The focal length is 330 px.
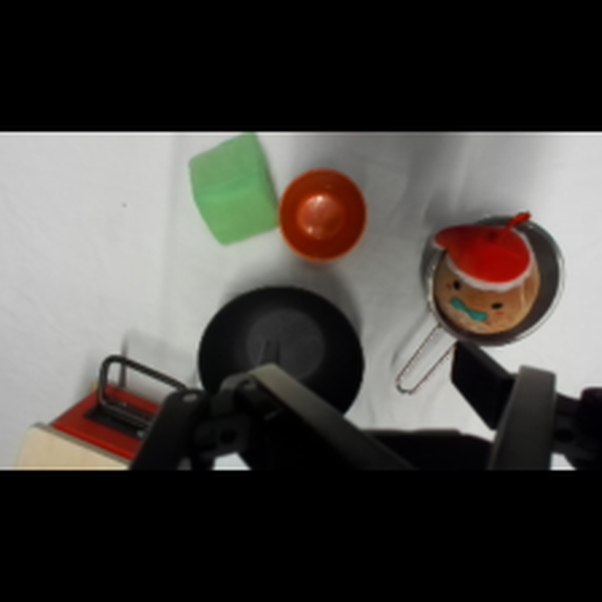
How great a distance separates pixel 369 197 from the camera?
0.36 m

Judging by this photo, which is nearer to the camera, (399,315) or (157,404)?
(399,315)

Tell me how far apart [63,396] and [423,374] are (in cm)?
46.8

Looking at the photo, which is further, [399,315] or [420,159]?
[399,315]

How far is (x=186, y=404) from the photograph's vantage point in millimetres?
99

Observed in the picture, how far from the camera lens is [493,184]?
351mm

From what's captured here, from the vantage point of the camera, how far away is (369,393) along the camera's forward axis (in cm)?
41.3

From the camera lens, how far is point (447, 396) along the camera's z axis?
410mm

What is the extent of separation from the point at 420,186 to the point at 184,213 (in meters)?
0.27

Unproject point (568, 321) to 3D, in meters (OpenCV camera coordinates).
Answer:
(0.313, 0.019, 0.383)

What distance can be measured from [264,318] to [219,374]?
8.3cm

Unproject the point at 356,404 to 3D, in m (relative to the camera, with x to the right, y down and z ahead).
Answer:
(0.069, 0.128, 0.417)

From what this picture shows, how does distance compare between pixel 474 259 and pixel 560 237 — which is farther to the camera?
pixel 560 237

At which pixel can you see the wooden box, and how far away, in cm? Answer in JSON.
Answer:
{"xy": [81, 434], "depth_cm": 33.0}

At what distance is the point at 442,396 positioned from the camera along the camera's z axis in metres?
0.41

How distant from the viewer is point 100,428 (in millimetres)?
345

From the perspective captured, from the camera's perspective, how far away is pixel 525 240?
0.27 m

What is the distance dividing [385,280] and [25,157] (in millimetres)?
427
